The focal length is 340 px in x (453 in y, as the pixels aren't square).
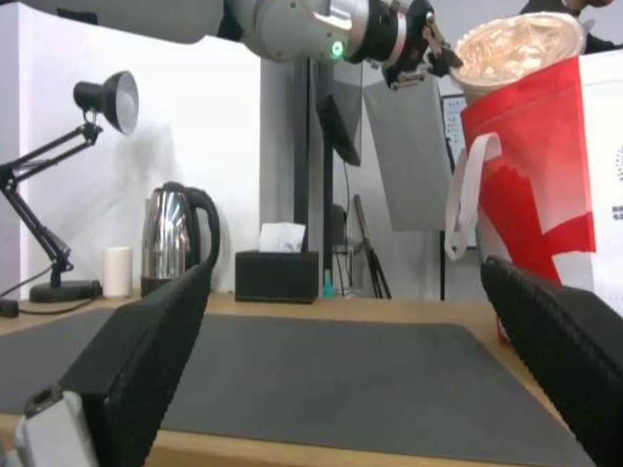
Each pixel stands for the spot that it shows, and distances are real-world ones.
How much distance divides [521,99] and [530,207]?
95 mm

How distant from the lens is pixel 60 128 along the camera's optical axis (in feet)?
3.612

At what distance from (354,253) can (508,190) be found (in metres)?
2.414

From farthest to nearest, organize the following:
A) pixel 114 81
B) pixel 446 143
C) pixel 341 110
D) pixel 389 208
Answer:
1. pixel 389 208
2. pixel 446 143
3. pixel 341 110
4. pixel 114 81

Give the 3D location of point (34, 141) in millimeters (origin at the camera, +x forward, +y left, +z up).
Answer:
(1120, 908, 228)

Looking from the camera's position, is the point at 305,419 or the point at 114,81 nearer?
the point at 305,419

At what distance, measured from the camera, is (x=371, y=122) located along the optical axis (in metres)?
1.930

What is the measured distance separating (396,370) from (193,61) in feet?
2.928

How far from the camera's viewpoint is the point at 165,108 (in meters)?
1.025

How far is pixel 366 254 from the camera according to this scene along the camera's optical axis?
2660mm

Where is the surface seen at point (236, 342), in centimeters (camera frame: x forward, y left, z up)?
(54.9, 11.9, -13.4)

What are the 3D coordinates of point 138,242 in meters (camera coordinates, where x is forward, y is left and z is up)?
(1.053, 0.535, -0.022)

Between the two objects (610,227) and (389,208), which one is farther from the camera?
(389,208)

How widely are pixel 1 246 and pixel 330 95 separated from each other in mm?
1099

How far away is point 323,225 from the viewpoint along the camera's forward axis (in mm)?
1532

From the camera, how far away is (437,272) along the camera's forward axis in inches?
111.32

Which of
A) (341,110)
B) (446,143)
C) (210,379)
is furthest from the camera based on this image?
(446,143)

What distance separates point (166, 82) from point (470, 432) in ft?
3.414

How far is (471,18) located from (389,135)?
1637mm

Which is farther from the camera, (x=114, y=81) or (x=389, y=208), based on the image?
(x=389, y=208)

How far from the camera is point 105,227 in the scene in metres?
1.077

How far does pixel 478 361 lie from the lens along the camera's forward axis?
47.6 cm

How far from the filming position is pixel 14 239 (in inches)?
43.11
